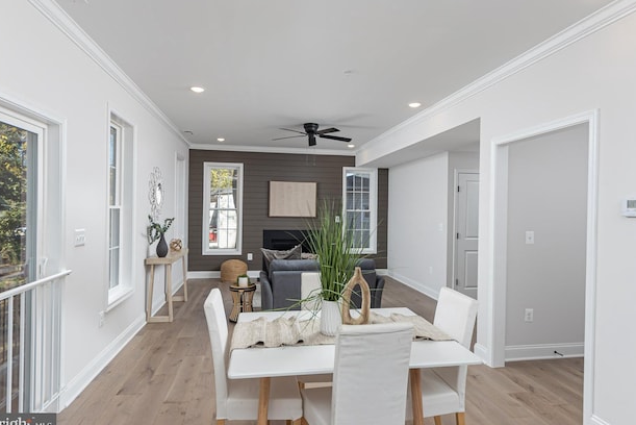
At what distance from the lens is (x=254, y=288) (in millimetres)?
4804

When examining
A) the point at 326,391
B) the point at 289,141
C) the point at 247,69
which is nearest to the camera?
the point at 326,391

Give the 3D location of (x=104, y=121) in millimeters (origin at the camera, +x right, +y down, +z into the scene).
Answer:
(-1877, -801, 3419)

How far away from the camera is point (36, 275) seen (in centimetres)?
251

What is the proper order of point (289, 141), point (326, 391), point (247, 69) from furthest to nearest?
point (289, 141) > point (247, 69) > point (326, 391)

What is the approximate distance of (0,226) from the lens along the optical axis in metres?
2.17

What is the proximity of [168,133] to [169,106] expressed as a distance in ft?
3.43

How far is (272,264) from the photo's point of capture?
4.33 m

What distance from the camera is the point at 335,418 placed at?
1649 millimetres

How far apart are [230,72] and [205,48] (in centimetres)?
54

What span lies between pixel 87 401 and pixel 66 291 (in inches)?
32.6

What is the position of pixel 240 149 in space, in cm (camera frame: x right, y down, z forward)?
(-157, -128, 791)

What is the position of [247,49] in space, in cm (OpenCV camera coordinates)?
(-56, -130, 309)

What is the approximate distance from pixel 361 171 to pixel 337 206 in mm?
995

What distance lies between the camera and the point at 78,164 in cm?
290

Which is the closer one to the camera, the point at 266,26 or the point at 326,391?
the point at 326,391

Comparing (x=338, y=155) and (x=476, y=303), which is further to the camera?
(x=338, y=155)

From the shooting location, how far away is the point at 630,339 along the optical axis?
2.27 metres

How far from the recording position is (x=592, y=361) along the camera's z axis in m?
2.49

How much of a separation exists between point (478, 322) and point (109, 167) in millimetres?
3780

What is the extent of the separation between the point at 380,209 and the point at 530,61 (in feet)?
18.2

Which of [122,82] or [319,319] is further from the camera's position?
[122,82]

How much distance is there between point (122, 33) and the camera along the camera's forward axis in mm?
2832
